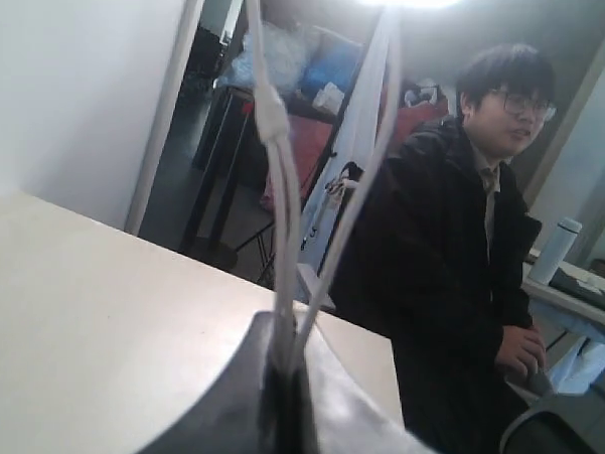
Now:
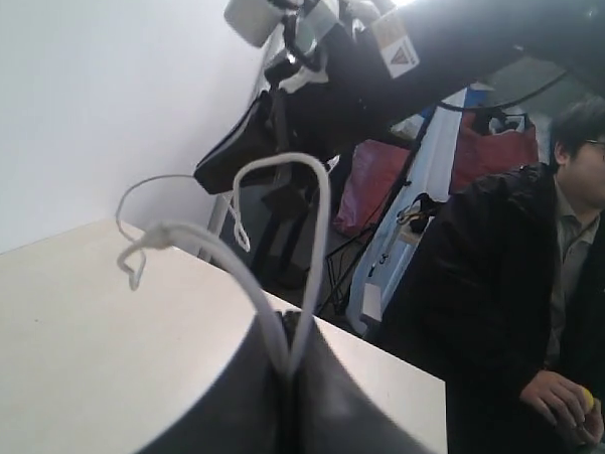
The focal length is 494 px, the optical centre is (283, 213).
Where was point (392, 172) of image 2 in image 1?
[316, 147]
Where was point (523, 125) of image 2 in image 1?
[436, 96]
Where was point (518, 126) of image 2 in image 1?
[431, 98]
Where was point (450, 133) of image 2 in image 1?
[372, 103]
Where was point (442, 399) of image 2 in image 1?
[390, 356]
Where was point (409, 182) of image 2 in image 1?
[335, 153]
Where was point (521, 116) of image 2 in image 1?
[434, 88]
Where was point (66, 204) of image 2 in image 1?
out of view
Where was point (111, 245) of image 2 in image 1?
[22, 223]
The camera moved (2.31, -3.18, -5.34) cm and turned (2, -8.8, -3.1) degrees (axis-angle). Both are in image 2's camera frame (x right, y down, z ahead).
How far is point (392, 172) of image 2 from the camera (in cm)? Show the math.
Same point in image 1: (316, 147)
Lens distortion: small
Corrected for the turn = (316, 147) rotated by (-2, 8.8, 3.1) degrees = (396, 167)
Shift in y = 167 − 172 = -5 px, too small to triangulate
Estimated depth ≈ 356.3 cm
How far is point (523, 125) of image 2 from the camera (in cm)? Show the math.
Same point in image 1: (436, 96)
Lens distortion: small
Corrected for the turn = (436, 96) rotated by (-2, 8.8, 3.1) degrees = (529, 118)
Shift in y = 118 − 125 = -7 px, too small to triangulate
Estimated depth ≈ 344.3 cm
